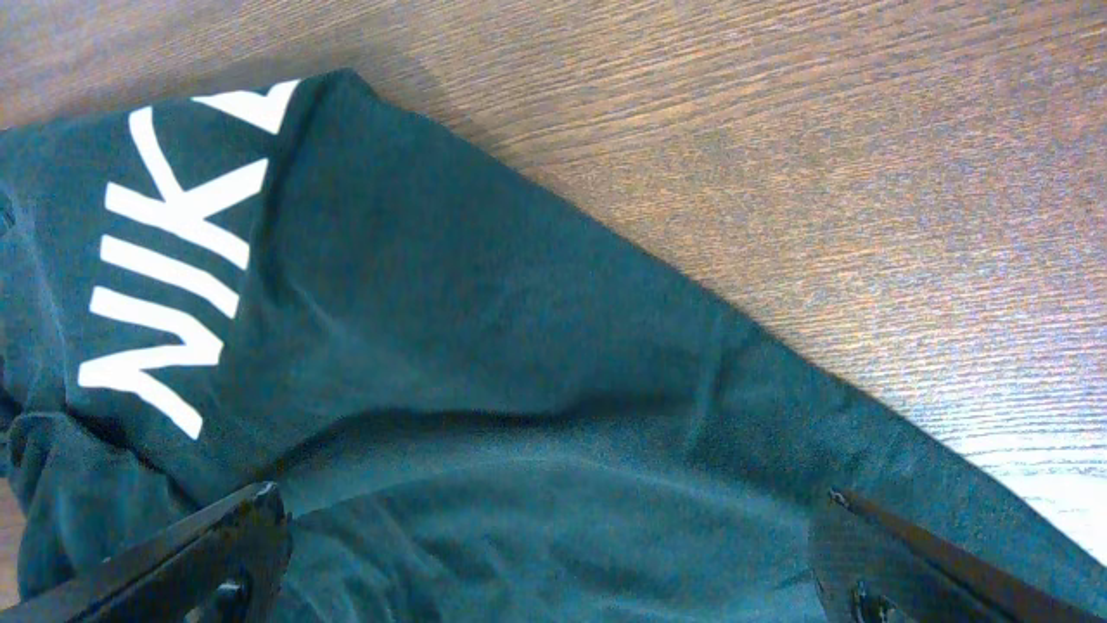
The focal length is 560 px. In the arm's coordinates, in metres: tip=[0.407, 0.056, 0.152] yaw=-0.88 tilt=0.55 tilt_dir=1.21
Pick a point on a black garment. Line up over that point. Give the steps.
Black garment: pixel (556, 449)
Where the gripper would land: (654, 404)
Gap right in the picture ≈ -0.044 m
Gap up in the picture ≈ -0.022 m
Picture right, in the arm's axes = (cos(yaw), sin(yaw)) = (cos(-0.88), sin(-0.88)) = (0.637, -0.771)
Picture up, in the arm's axes = (-sin(yaw), cos(yaw)) = (0.771, 0.637)
Move = gap right * picture right + gap up * picture up = -0.044 * (0.637, -0.771) + (-0.022) * (0.771, 0.637) = (-0.045, 0.020) m
Goal = tip + move = (0.407, 0.056) + (-0.045, 0.020) = (0.362, 0.076) m
Length of the move = sqrt((-0.045)^2 + 0.020^2) = 0.049 m
Lined up before the move (within 0.02 m)? 0.049 >= 0.02, so no
